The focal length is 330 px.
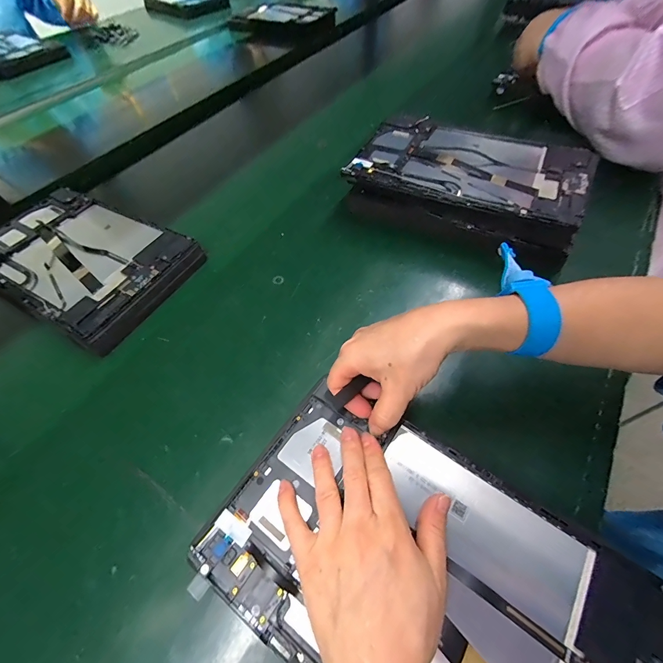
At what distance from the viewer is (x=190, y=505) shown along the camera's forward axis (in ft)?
0.768

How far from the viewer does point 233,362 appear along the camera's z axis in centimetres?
30.6

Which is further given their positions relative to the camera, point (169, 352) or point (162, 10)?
point (162, 10)

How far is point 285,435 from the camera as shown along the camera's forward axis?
0.239 meters

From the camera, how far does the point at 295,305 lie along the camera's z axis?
336mm

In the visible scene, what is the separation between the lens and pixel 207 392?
0.289 meters

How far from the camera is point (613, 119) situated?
1.197 feet

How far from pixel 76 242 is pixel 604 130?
2.038 ft

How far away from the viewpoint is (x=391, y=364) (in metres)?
0.203

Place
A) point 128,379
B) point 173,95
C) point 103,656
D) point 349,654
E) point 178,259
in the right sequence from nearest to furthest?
point 349,654, point 103,656, point 128,379, point 178,259, point 173,95

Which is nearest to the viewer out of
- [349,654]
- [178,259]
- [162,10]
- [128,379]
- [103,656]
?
[349,654]

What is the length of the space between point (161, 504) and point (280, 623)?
11.6cm

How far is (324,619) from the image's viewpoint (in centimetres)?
16.5

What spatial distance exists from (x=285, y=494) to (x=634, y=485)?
1.649 feet

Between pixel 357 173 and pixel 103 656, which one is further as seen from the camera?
pixel 357 173

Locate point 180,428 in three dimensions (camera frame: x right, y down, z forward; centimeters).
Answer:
(-12.4, 7.9, 26.9)

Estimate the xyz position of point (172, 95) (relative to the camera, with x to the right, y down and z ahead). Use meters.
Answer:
(-0.730, -1.086, 1.515)

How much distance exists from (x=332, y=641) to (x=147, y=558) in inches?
5.44

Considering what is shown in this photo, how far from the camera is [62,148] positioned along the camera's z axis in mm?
1072

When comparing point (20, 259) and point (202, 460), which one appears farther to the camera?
point (20, 259)

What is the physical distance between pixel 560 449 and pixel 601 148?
1.221ft

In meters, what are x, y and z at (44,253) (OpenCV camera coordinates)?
(-0.323, -0.088, 0.372)

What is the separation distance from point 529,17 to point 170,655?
3.569ft
